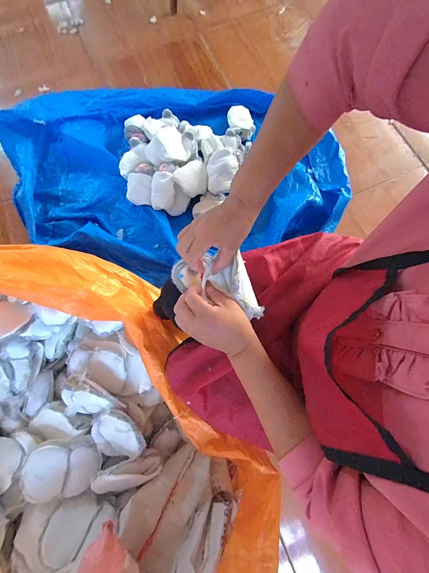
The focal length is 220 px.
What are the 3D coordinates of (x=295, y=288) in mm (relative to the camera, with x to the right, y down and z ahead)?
(142, 4, 394)

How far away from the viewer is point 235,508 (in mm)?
553

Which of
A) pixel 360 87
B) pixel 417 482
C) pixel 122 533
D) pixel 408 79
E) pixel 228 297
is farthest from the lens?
pixel 122 533

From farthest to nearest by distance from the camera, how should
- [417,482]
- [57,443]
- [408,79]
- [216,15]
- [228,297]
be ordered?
[216,15]
[57,443]
[228,297]
[408,79]
[417,482]

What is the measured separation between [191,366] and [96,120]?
119.0cm

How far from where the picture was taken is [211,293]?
0.36 metres

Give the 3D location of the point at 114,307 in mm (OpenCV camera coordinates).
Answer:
(-243, 51, 543)

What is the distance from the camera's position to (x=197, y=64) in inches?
43.56

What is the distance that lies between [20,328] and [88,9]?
1708 millimetres

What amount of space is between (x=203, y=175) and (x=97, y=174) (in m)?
0.50

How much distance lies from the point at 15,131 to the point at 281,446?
4.679 ft

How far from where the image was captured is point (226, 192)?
35.25 inches

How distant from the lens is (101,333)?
2.118 ft

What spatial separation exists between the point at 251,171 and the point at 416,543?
380mm

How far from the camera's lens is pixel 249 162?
30.2 centimetres

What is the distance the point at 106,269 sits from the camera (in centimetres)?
67.4

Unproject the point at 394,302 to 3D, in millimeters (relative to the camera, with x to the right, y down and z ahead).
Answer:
(160, 14, 199)

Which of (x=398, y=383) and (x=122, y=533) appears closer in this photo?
(x=398, y=383)

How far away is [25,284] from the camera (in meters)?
0.51

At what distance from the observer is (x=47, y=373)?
700 mm

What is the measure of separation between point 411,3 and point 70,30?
1.73m

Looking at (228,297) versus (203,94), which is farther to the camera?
(203,94)

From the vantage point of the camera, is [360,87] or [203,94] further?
[203,94]
